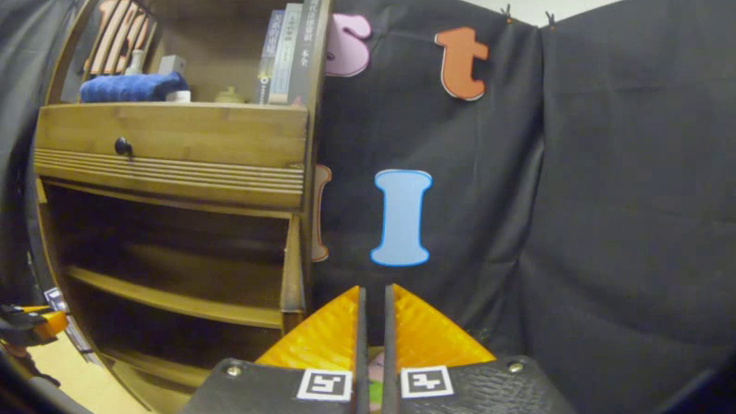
How far off is the spot at column 205, row 239 from whoever took this picture? Answer: Approximately 714 millimeters
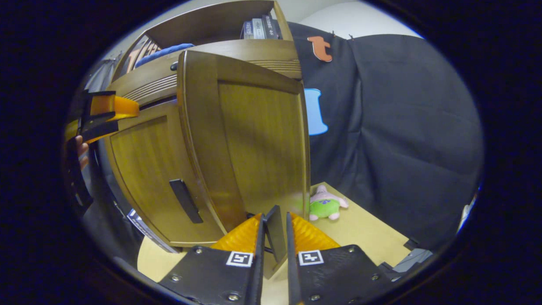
How far off is the spot at column 309, row 95 from whoever took this picture? Answer: Approximately 723 millimeters
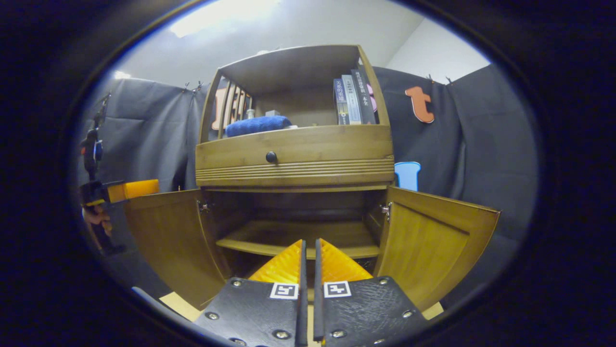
How far off is the spot at column 226, row 102 from whoever took this picture? Answer: Approximately 495 millimeters
